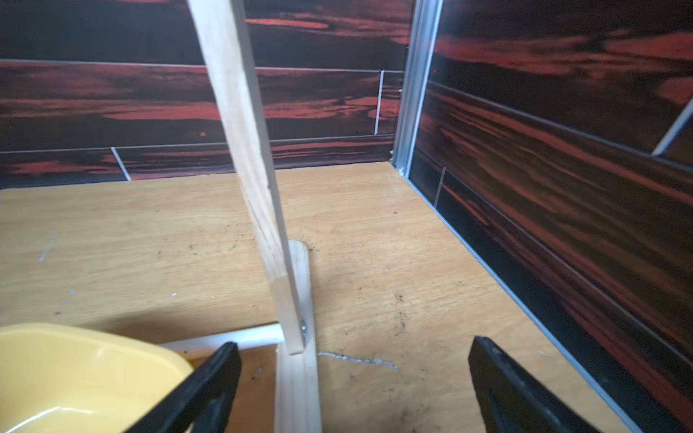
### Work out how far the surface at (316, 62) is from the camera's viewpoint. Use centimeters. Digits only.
40.0

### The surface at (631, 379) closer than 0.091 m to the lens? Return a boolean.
False

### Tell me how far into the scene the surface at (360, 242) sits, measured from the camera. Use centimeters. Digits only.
30.1

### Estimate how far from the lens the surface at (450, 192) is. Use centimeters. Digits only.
40.1

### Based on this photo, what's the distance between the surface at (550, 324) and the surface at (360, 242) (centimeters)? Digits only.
22.3

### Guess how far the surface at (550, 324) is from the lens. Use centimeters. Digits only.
26.3

